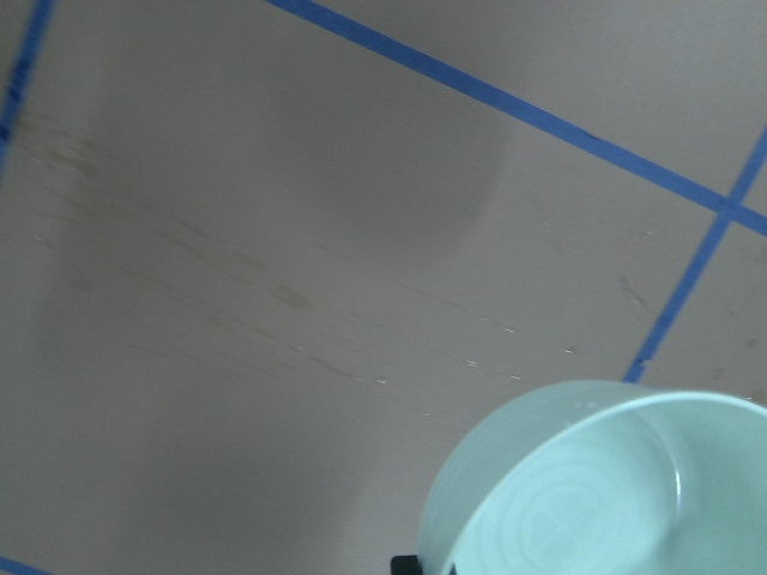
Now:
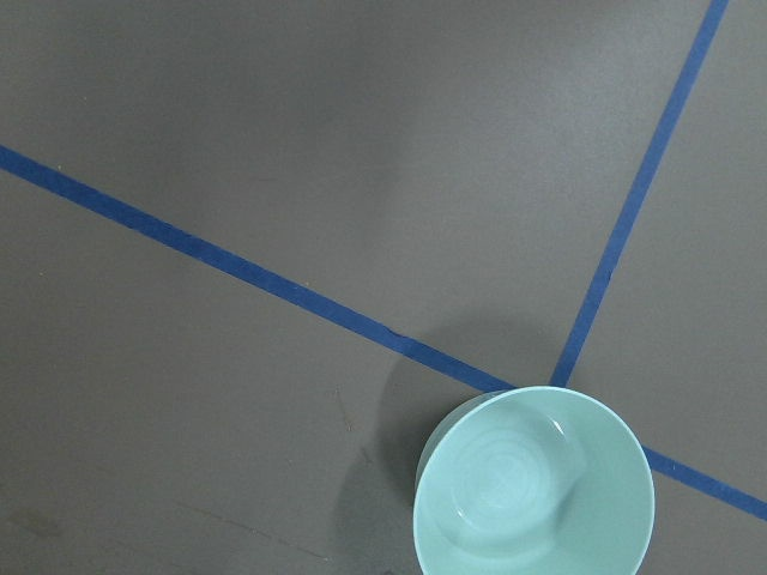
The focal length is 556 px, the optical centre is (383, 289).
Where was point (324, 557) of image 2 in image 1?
[529, 332]
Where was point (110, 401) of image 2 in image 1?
[358, 201]
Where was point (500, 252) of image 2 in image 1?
[704, 54]
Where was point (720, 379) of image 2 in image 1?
out of view
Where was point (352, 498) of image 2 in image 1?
[555, 284]
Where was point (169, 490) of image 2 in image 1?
[406, 275]
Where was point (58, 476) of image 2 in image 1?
[320, 262]
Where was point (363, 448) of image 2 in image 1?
[566, 241]
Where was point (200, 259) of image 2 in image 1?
[428, 73]
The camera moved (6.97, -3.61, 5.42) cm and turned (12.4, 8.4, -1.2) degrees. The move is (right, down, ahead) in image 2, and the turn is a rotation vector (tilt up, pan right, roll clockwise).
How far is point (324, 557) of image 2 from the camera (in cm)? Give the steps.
Same point in image 1: (529, 332)
Lens distortion: small
Corrected for the turn = (529, 332) rotated by (-12.4, -8.4, 1.2) degrees = (446, 457)
Parallax in x = 446 − 324 = 122 px
Pixels from centre = 446 − 383 = 63 px
Depth = (focal length × move right − pixels from centre × move ahead) ÷ parallax = (556 × 6.97 − 63 × 5.42) ÷ 122 = (3875.32 − 341.46) ÷ 122 = 3533.86 ÷ 122 = 29.0 cm
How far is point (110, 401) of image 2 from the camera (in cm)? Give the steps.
Same point in image 1: (358, 201)
Lens distortion: small
Corrected for the turn = (358, 201) rotated by (-12.4, -8.4, 1.2) degrees = (276, 320)
Parallax in x = 276 − 110 = 166 px
Pixels from centre = 276 − 383 = -107 px
Depth = (focal length × move right − pixels from centre × move ahead) ÷ parallax = (556 × 6.97 − (-107) × 5.42) ÷ 166 = (3875.32 − (-579.94)) ÷ 166 = 4455.26 ÷ 166 = 26.8 cm
